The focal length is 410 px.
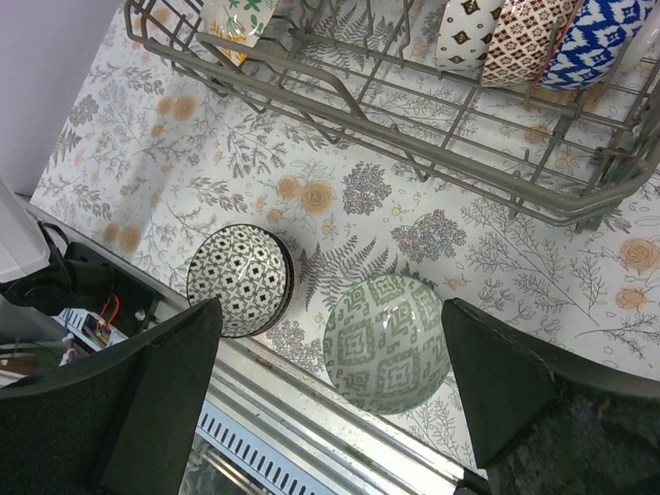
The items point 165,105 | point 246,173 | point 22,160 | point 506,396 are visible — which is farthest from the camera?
point 22,160

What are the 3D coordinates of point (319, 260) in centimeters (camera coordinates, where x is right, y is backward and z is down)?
(-1.6, -45.5, 0.9)

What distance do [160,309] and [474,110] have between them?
449 millimetres

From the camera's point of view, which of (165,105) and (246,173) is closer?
(246,173)

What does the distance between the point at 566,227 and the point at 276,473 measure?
15.10 inches

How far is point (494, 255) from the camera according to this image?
0.387 meters

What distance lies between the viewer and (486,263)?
0.389 m

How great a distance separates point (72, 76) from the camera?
0.705 m

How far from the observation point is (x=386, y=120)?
45.3cm

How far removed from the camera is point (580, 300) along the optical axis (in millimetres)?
354

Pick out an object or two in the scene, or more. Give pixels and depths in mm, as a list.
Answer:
- dish rack (485, 170): 260 mm
- blue-and-white bowl (603, 36): 271 mm
- table (155, 134): 587 mm
- black-and-white bowl (239, 281): 411 mm
- pale green bowl (385, 342): 386 mm

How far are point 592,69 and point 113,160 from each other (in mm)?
615

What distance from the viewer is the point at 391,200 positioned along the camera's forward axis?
1.428ft

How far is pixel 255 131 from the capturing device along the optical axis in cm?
51.9

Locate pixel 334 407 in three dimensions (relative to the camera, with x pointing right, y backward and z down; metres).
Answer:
(0.001, -0.420, 0.162)

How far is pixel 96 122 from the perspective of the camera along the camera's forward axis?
0.643m

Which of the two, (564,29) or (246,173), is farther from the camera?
(246,173)

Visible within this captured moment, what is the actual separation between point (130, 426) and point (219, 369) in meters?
0.419
